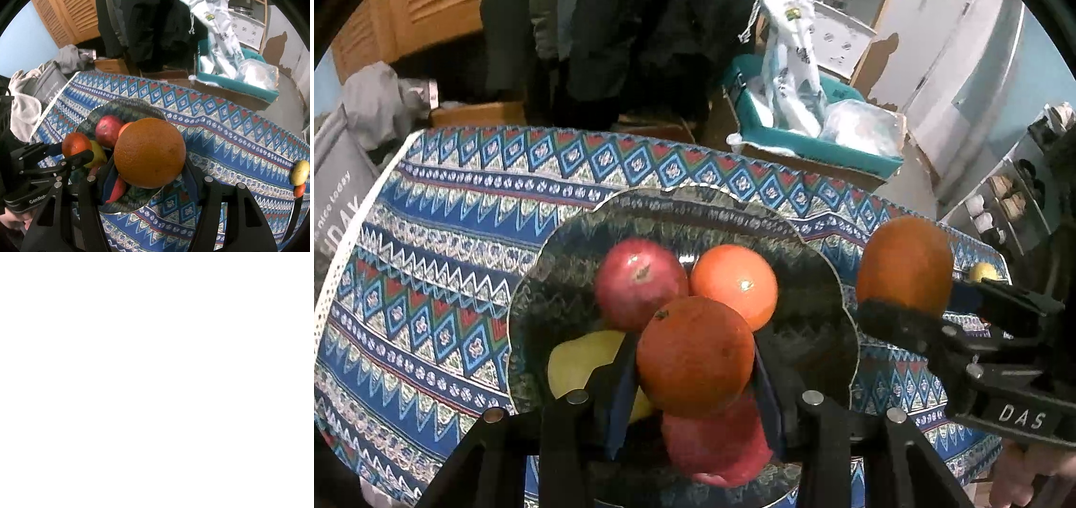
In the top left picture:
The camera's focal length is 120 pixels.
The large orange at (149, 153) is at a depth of 8.2 centimetres.
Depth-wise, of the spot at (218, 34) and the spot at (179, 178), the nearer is the spot at (179, 178).
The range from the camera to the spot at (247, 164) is 18.0 centimetres.
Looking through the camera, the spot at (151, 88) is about 30.7 centimetres away.
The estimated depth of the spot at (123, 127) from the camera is 22.6 centimetres.
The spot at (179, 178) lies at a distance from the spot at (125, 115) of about 20.3 centimetres.
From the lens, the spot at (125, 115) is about 30.6 centimetres away.
